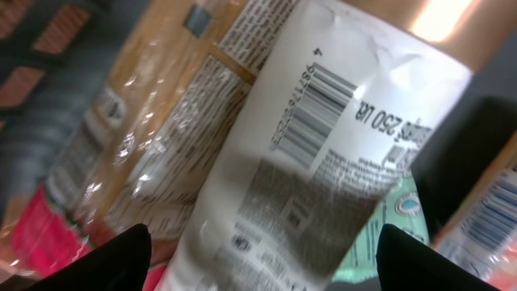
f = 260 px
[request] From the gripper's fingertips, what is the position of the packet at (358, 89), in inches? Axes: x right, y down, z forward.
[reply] (1.0, -1.9, -1.2)
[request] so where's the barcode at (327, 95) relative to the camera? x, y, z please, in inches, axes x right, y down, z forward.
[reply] (0.7, -0.5, 2.7)
